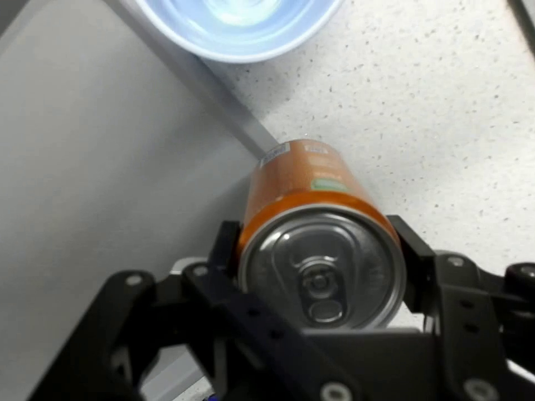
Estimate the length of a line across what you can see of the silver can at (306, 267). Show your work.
True size ≈ 5.7 cm
Endpoints: (238, 270), (404, 265)
Size in the image = √((404 - 238)² + (270 - 265)²) = 166 px
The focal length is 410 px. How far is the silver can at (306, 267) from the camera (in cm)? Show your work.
Distance from the camera = focal length × true size / size in the image = 410 × 5.7 / 166 = 14.1 cm
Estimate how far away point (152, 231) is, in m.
0.319
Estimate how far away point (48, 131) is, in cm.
29.2
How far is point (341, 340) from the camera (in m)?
0.092
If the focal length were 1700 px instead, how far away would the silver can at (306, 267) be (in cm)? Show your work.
Distance from the camera = focal length × true size / size in the image = 1700 × 5.7 / 166 = 58.4 cm
